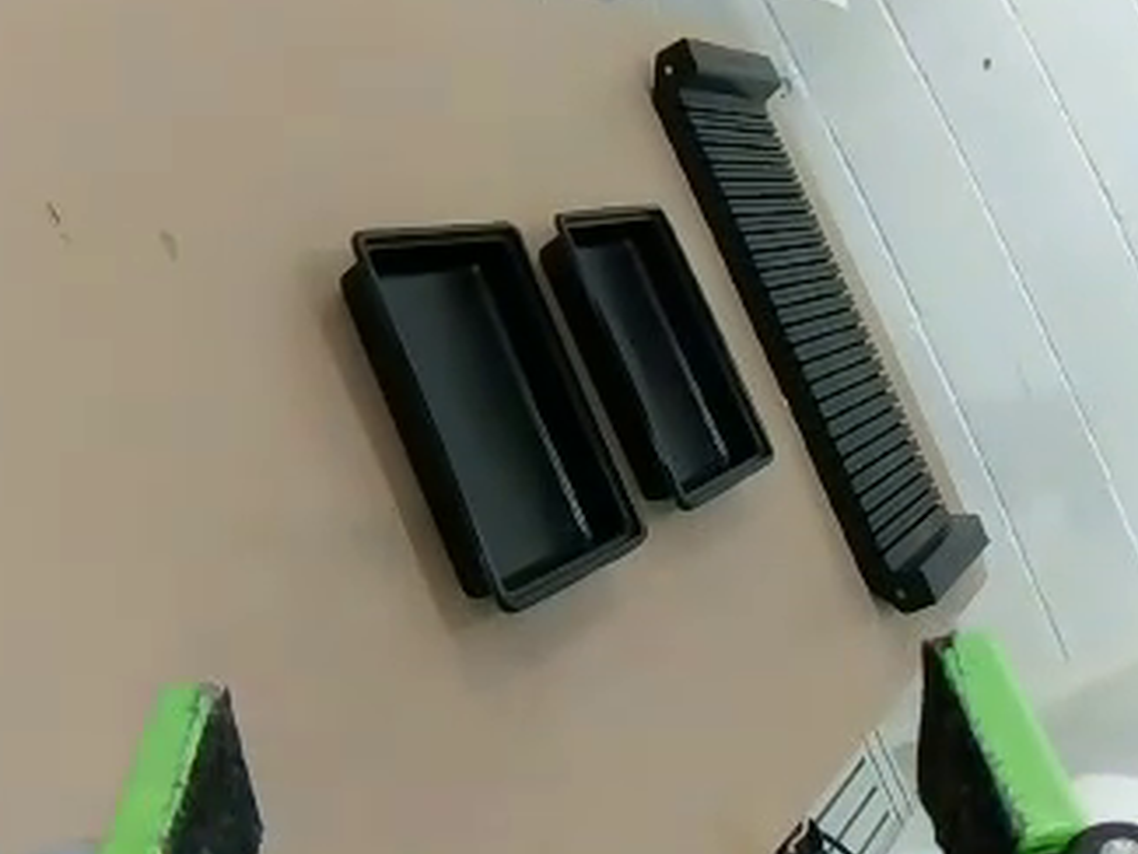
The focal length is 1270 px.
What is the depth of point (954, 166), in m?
2.023
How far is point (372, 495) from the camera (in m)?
0.552
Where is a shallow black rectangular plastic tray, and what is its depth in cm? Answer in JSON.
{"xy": [505, 449], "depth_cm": 64.2}
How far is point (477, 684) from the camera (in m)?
0.554
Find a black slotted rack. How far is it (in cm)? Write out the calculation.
Position in the image: (912, 544)
Edges: (692, 44), (941, 592)
Size in pixels = √((941 − 692)² + (592 − 44)²) = 602 px
Real size ≈ 46.4 cm
Distance = focal length × real size ÷ size in pixels = 1270 × 46.4 ÷ 602 = 97.9 cm
